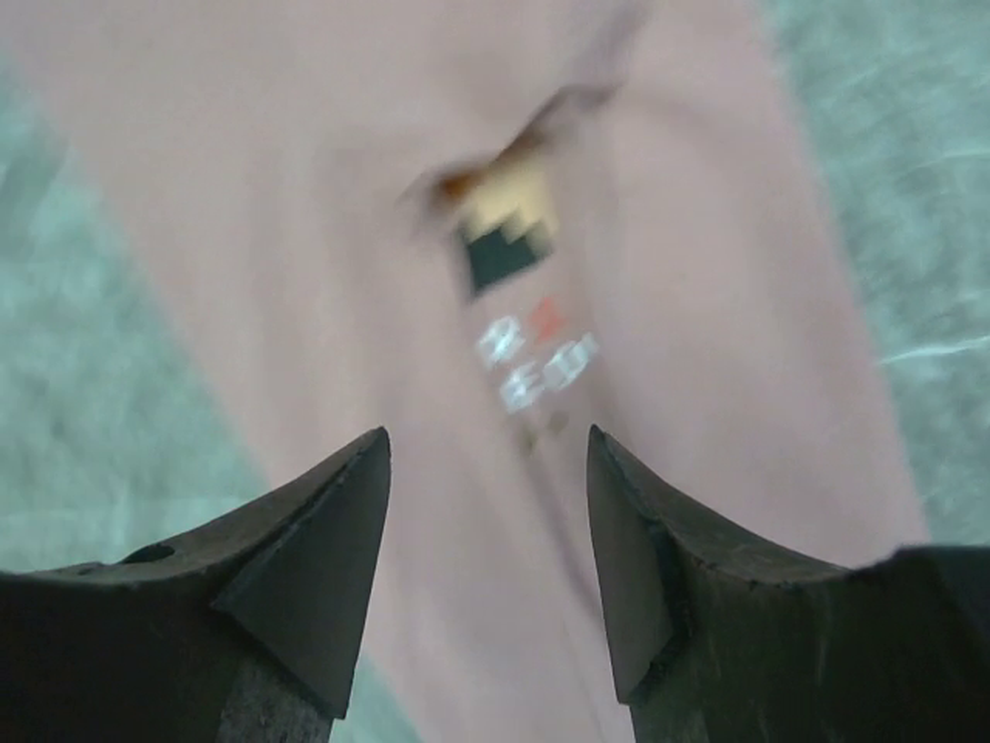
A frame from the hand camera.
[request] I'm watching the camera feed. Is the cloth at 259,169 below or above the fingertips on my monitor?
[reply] Above
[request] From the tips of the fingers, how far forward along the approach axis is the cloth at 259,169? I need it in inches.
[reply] 4.5 inches
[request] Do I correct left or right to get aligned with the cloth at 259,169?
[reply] Left
